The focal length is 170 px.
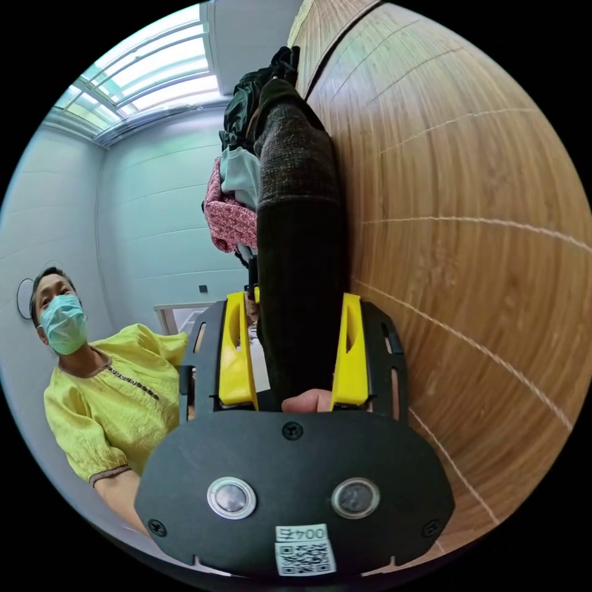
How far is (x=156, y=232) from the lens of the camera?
1.647 m

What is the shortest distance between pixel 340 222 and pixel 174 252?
2.355 metres

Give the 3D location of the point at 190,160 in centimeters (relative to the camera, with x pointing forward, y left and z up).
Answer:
(143.3, 129.9, 169.5)

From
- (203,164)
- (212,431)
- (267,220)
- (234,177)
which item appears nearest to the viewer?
(212,431)

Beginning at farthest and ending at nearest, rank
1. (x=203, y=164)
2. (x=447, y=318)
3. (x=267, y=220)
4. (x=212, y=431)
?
(x=203, y=164) → (x=267, y=220) → (x=447, y=318) → (x=212, y=431)

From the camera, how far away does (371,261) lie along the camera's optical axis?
123mm

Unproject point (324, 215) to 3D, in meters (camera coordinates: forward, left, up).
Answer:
(0.128, -0.022, 0.067)

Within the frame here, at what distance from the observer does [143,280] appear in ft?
5.872

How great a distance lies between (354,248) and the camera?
144 mm

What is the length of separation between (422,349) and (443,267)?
1.81 inches

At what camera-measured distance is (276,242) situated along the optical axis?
0.427 ft

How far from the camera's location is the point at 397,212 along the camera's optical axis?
89mm

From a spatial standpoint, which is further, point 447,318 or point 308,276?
point 308,276

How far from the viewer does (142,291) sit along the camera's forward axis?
1.832 metres

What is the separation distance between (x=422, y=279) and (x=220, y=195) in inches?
25.27

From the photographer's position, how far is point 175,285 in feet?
6.397

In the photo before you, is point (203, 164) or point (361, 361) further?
point (203, 164)

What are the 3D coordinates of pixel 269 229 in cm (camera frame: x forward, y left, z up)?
(12.8, 2.1, 5.5)

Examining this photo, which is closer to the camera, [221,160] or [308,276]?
[308,276]

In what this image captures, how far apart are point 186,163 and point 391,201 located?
8.245 ft

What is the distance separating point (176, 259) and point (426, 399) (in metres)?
2.454

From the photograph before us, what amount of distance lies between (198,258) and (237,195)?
1.797 m

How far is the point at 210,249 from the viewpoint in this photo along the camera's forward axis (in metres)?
1.917
